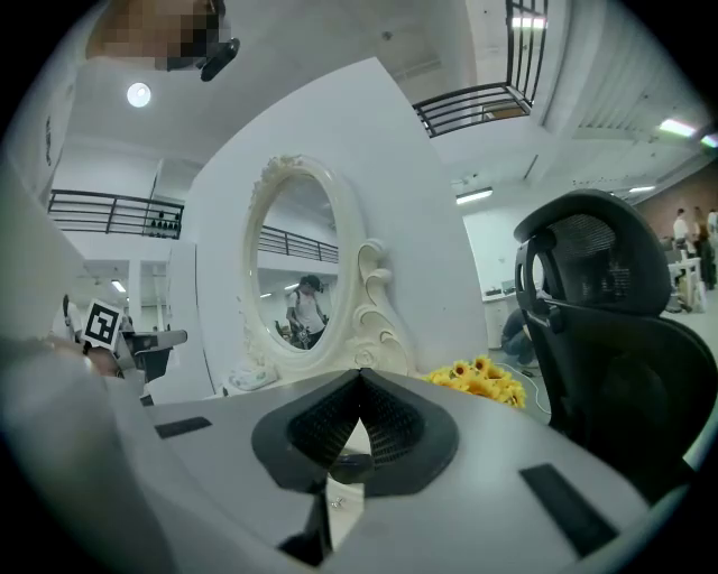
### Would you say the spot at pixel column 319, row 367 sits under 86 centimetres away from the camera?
Yes.

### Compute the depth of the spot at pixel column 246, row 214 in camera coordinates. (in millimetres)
573

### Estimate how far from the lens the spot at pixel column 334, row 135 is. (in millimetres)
409

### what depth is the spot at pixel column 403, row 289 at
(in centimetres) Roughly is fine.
34

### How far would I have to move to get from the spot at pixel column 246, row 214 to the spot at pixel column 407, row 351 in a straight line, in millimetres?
731

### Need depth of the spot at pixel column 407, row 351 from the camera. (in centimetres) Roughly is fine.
30

